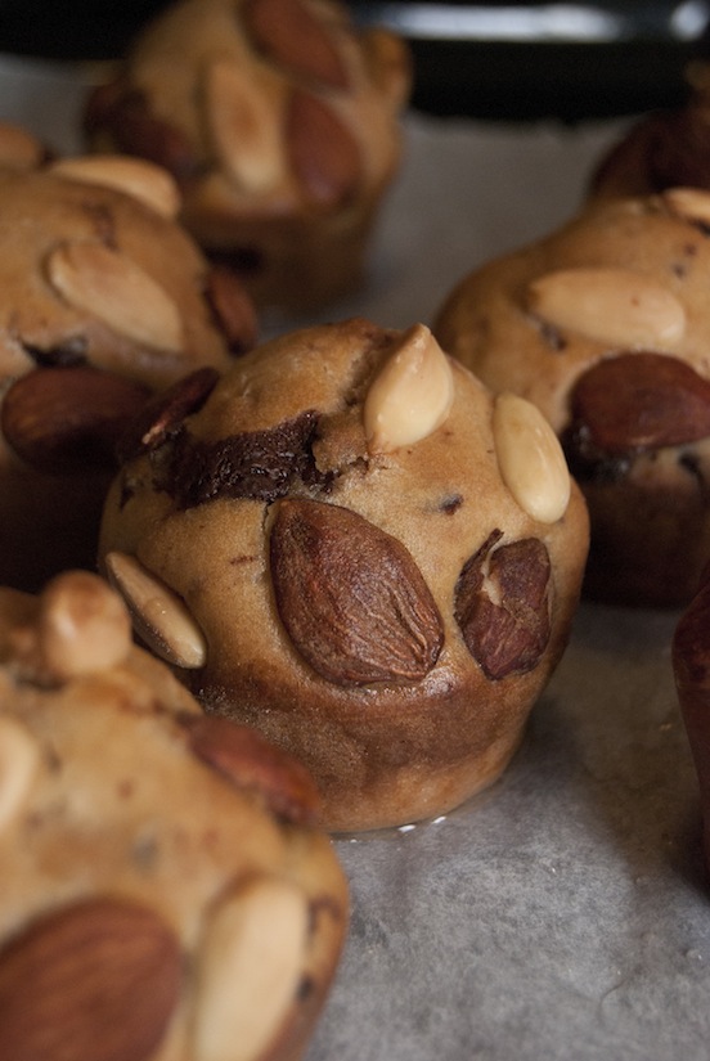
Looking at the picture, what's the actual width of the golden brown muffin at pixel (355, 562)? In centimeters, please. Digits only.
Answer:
4.8
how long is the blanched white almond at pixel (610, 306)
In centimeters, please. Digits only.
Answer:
1.8
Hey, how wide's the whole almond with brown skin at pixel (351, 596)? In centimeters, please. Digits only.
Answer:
1.4
